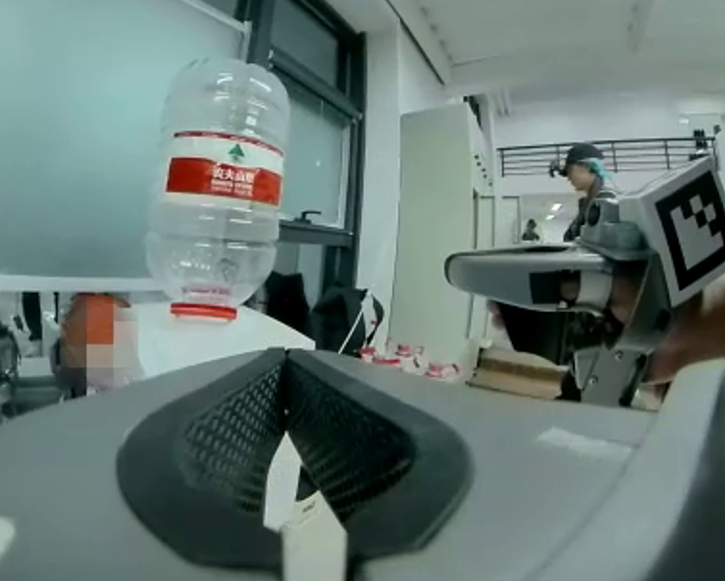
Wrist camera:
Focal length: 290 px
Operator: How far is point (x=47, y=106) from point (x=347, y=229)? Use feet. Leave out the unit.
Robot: 5
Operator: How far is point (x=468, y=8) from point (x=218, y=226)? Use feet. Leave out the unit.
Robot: 8
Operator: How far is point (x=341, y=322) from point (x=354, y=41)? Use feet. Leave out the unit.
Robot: 6
